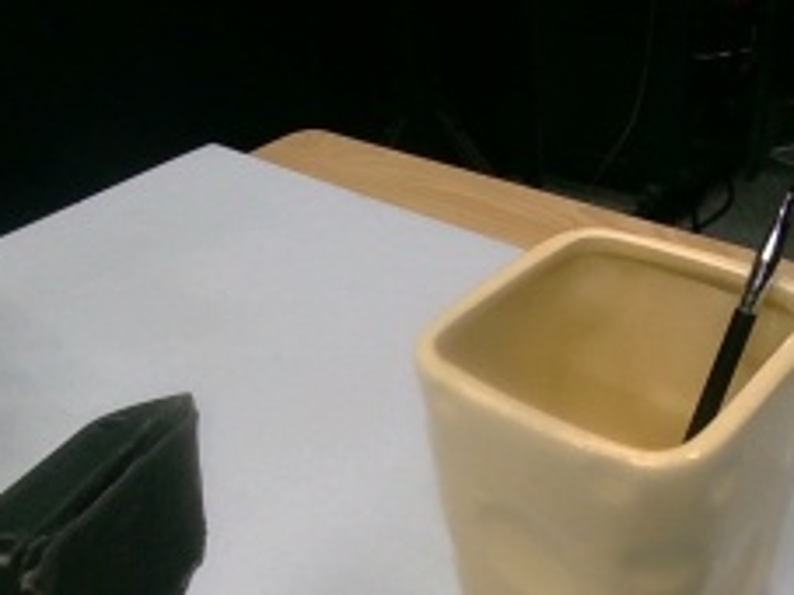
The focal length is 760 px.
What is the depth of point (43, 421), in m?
0.375
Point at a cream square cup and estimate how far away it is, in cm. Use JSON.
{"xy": [613, 519], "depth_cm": 16.4}
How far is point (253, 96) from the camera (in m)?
1.405
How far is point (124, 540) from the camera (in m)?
0.073
